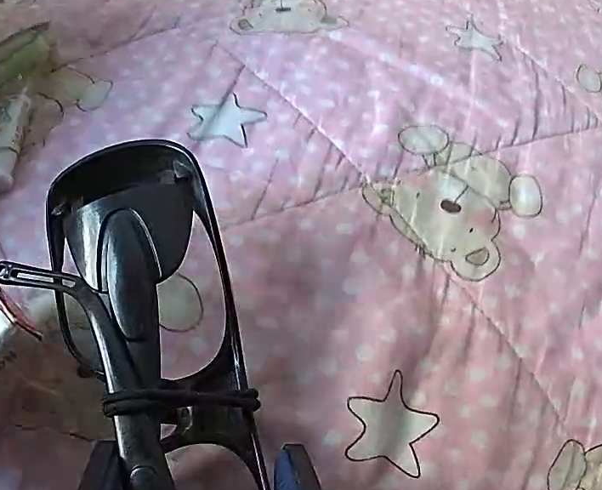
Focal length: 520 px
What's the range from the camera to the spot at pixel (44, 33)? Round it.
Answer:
I'd say 21 centimeters.
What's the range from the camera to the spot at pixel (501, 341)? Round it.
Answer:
I'd say 15 centimeters.
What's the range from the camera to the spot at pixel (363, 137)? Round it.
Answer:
I'd say 19 centimeters.
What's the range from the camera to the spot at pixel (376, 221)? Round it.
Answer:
I'd say 17 centimeters.
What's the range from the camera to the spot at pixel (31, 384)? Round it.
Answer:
I'd say 14 centimeters.
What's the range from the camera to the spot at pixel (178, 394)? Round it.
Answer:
I'd say 11 centimeters.
